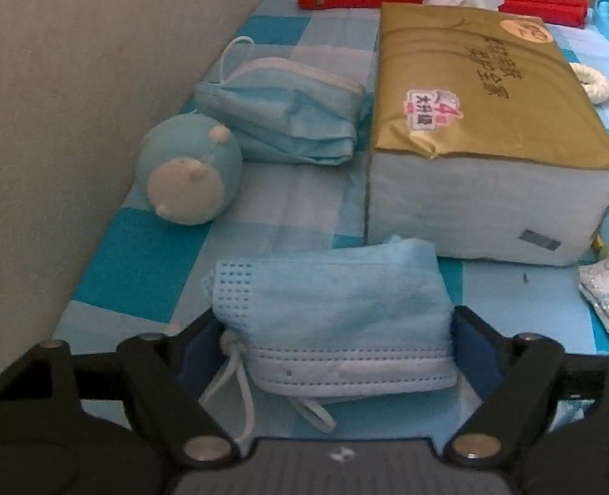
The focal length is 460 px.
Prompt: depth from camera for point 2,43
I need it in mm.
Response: 121 millimetres

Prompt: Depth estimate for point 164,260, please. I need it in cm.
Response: 19.5 centimetres

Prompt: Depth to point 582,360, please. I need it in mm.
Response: 83 millimetres

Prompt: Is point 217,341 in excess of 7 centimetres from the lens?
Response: Yes

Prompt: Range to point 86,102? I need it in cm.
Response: 17.9 centimetres

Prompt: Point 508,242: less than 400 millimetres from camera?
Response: Yes

